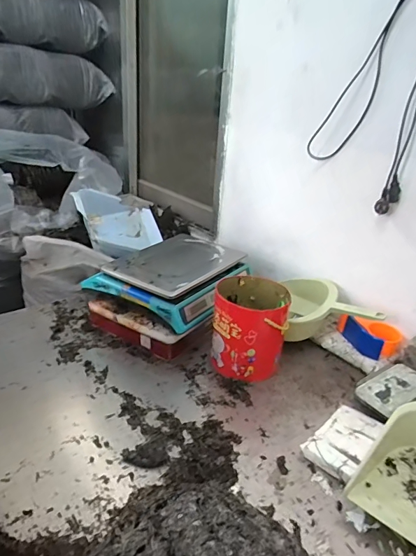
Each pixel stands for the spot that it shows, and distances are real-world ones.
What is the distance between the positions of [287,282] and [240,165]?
1.311 feet

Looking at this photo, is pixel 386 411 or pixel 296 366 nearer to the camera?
pixel 386 411

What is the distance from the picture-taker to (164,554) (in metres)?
0.337

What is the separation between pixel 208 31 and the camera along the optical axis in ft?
4.896

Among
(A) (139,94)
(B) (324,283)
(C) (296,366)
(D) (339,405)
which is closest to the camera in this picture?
(D) (339,405)

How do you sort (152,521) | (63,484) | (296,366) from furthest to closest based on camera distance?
(296,366), (63,484), (152,521)

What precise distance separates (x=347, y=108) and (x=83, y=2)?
49.45 inches

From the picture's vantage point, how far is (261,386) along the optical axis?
86.4 centimetres

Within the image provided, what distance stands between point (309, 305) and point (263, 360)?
29.5cm

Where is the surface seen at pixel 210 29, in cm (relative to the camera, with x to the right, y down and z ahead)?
(1.2, -89.1, 147.9)

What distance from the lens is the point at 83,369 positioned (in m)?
0.884

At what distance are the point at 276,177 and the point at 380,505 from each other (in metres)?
0.848

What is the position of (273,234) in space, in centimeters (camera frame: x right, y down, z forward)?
(20.4, -13.1, 123.9)

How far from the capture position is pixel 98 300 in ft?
3.425

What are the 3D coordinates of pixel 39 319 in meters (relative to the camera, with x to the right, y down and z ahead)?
(-0.436, 0.109, 1.056)

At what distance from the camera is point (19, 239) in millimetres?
1247

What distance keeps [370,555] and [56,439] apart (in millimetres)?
533

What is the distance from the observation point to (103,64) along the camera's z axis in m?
1.760

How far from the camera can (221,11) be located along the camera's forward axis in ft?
4.687

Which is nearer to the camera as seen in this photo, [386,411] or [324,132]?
[386,411]

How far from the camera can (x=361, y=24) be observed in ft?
2.829

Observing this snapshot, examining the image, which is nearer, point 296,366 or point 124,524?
point 124,524

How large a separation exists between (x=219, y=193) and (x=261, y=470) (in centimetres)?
92.3
